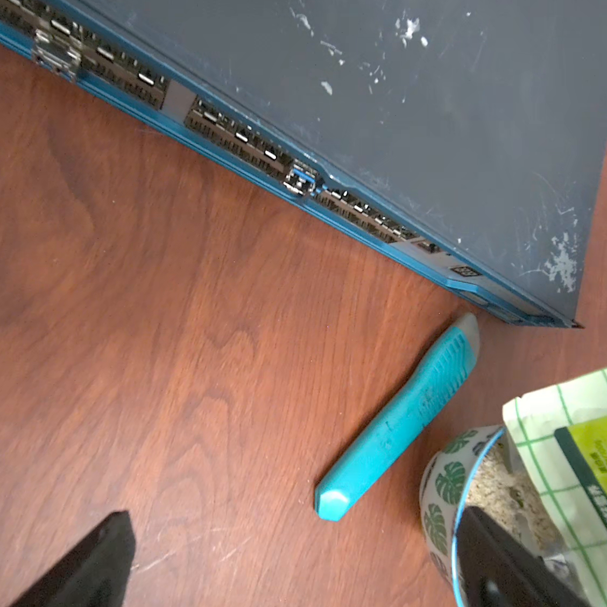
- the teal utility knife how wide
In m, please.
- approximately 0.028 m
- Length of the teal utility knife (m)?
- approximately 0.156 m
- Kindly provide the distance between the leaf-printed bowl seen at (440, 486) and the teal utility knife seen at (399, 418). In m, please.
- approximately 0.042 m
